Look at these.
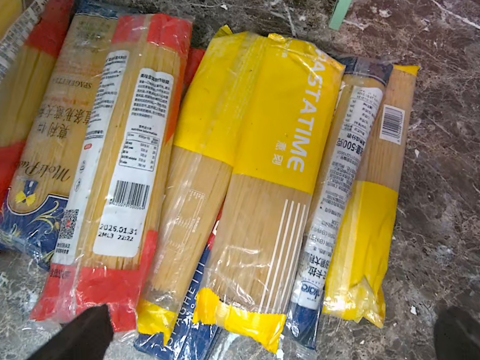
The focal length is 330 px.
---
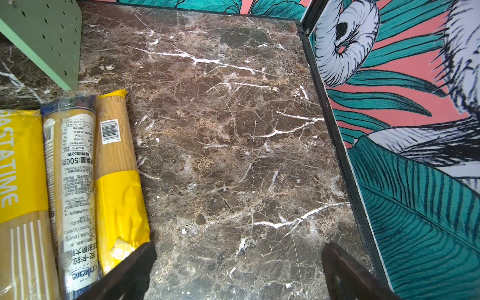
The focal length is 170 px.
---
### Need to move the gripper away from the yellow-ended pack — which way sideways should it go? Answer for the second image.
right

